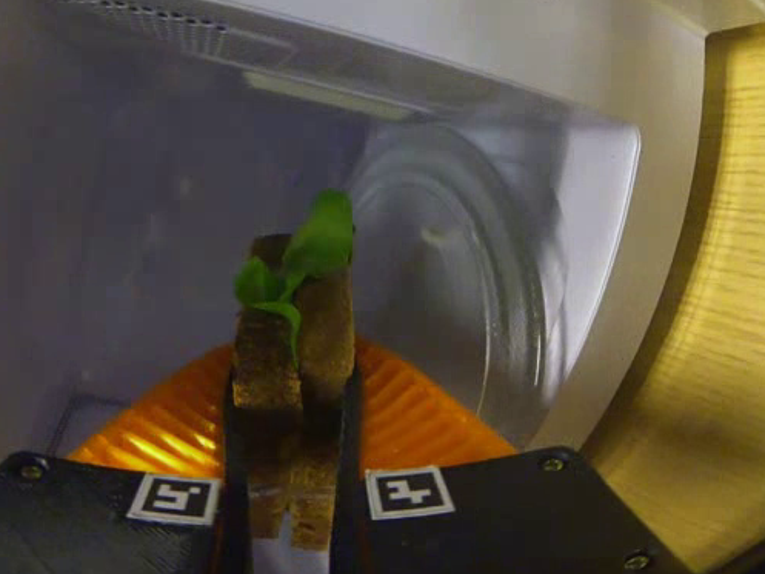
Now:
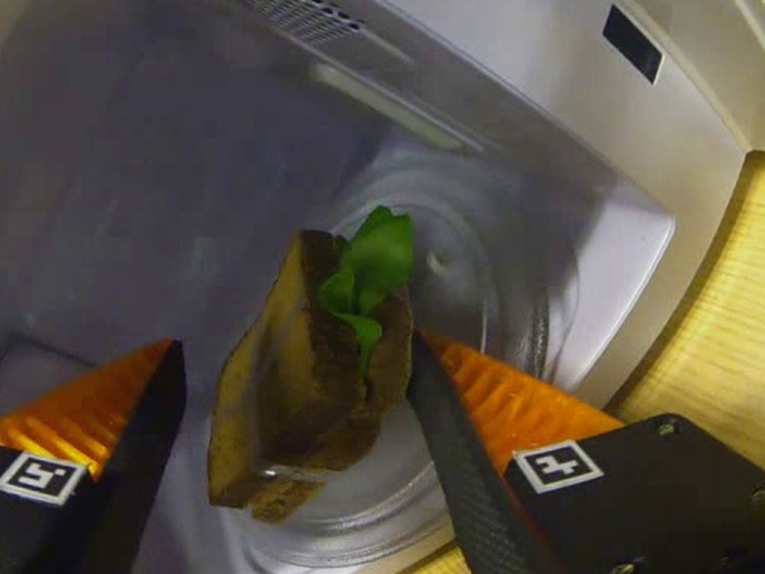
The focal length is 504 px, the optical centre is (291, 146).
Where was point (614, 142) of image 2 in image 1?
[532, 67]
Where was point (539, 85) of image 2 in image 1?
[416, 33]
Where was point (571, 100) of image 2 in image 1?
[461, 38]
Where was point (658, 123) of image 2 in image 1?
[578, 35]
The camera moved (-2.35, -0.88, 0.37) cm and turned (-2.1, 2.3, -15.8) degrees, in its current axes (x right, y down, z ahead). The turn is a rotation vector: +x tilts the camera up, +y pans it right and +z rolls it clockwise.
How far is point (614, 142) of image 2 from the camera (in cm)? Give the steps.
In image 1: (532, 67)
Lens distortion: too large to triangulate
Depth by eye ~ 10.9 cm
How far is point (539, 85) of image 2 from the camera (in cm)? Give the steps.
In image 1: (416, 33)
Lens distortion: too large to triangulate
Depth by eye ~ 9.9 cm
